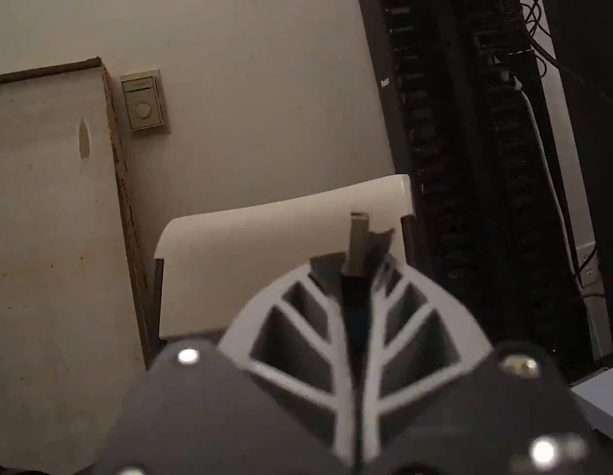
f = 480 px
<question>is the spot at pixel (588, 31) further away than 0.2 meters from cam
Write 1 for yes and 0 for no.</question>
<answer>1</answer>
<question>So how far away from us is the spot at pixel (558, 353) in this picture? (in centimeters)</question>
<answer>111.5 centimeters</answer>
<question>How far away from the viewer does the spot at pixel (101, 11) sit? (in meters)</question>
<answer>0.972 meters</answer>
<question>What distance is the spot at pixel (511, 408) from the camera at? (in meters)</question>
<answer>0.069 meters</answer>
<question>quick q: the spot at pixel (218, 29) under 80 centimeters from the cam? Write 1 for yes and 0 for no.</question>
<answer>0</answer>
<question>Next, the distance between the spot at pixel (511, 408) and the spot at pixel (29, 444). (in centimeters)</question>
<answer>104.5 centimeters</answer>
